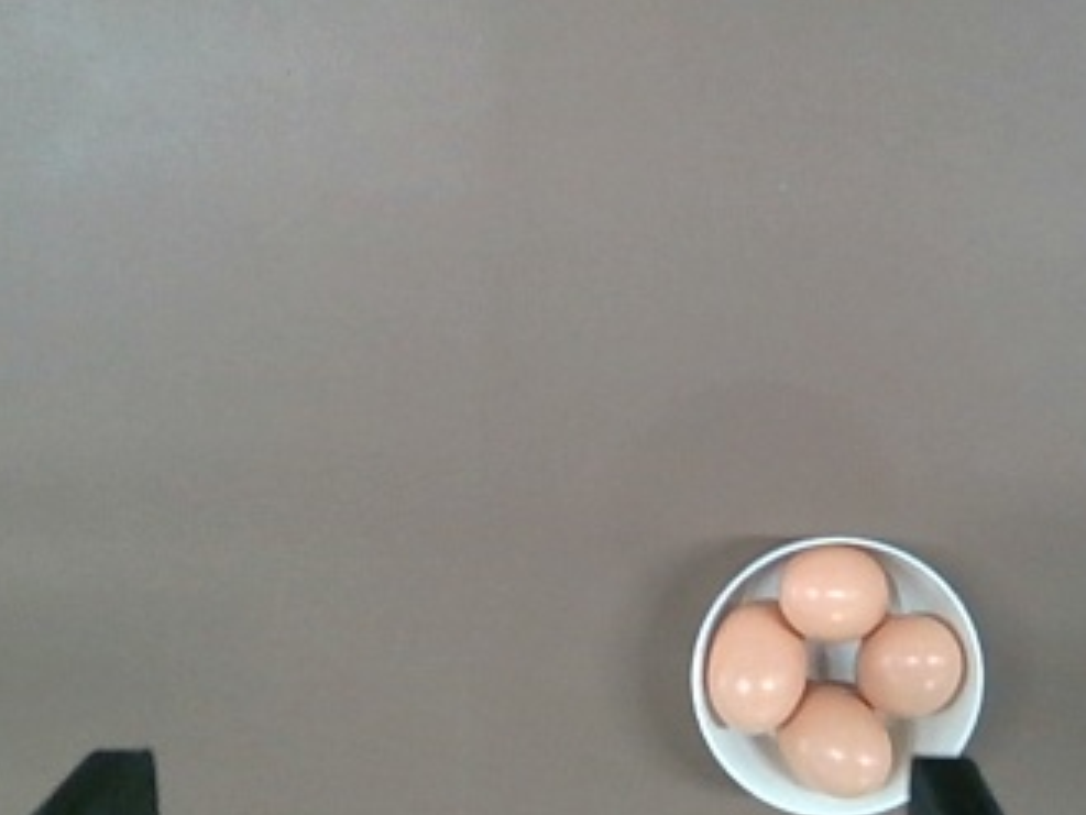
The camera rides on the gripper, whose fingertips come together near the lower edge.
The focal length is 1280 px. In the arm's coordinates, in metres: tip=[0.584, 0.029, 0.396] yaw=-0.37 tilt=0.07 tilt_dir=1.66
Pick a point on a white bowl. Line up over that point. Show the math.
White bowl: pixel (764, 585)
Going straight down, the gripper lands at: (625, 408)
Offset right in the image ≈ 0.060 m
Offset up in the image ≈ -0.079 m
Image right, in the arm's axes = (cos(yaw), sin(yaw)) = (cos(-0.37), sin(-0.37)) = (0.932, -0.362)
Image up, in the arm's axes = (-sin(yaw), cos(yaw)) = (0.362, 0.932)
Move = offset right × image right + offset up × image up = 0.060 × (0.932, -0.362) + (-0.079) × (0.362, 0.932) = (0.027, -0.095) m
Target = tip + move = (0.584, 0.029) + (0.027, -0.095) = (0.611, -0.066) m
Distance to move = √(0.027² + (-0.095)²) = 0.099 m
Already lined up (within 0.02 m)? 0.099 ≥ 0.02, so no
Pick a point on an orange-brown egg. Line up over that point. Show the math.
Orange-brown egg: pixel (836, 744)
Going straight down, the gripper lands at: (625, 408)
Offset right in the image ≈ 0.084 m
Offset up in the image ≈ -0.128 m
Image right, in the arm's axes = (cos(yaw), sin(yaw)) = (cos(-0.37), sin(-0.37)) = (0.932, -0.362)
Image up, in the arm's axes = (-sin(yaw), cos(yaw)) = (0.362, 0.932)
Move = offset right × image right + offset up × image up = 0.084 × (0.932, -0.362) + (-0.128) × (0.362, 0.932) = (0.032, -0.150) m
Target = tip + move = (0.584, 0.029) + (0.032, -0.150) = (0.616, -0.121) m
Distance to move = √(0.032² + (-0.150)²) = 0.153 m
Already lined up (within 0.02 m)? 0.153 ≥ 0.02, so no
